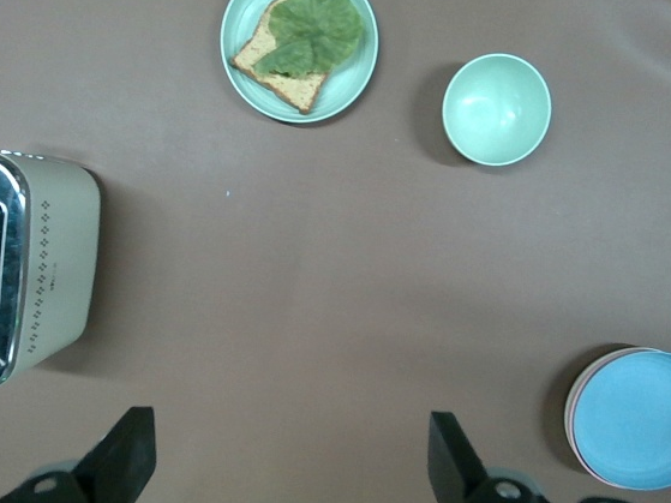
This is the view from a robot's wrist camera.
- 3D dist pixel (397, 359) to pixel (595, 163): 38.3 centimetres.
- sensor-to-pixel (357, 360) distance: 65.8 centimetres.
- pixel (111, 192)–pixel (538, 432) distance: 69.5 centimetres.
- range to pixel (538, 432): 68.0 centimetres.
- d(pixel (247, 205), pixel (598, 289)): 50.5 centimetres.
- pixel (598, 289) depth (from camera): 66.3 centimetres.
- camera depth of pixel (111, 192): 62.0 centimetres.
- distance from camera to pixel (397, 359): 66.0 centimetres.
